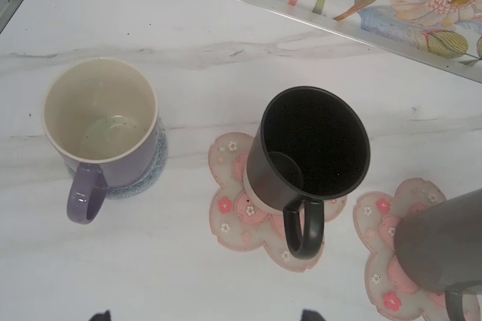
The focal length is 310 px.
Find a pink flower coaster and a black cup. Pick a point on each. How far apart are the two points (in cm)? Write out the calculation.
Pink flower coaster: pixel (246, 228), depth ≈ 31.0 cm
Black cup: pixel (311, 150), depth ≈ 29.9 cm
Offset across the image ≈ 9.5 cm
Depth offset = 31.0 - 29.9 = 1.1 cm
Straight-line distance = sqrt(offset across the image^2 + depth offset^2) = sqrt(9.5^2 + 1.1^2) = 9.6 cm
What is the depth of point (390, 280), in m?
0.309
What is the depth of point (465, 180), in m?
0.362
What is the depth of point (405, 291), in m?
0.307
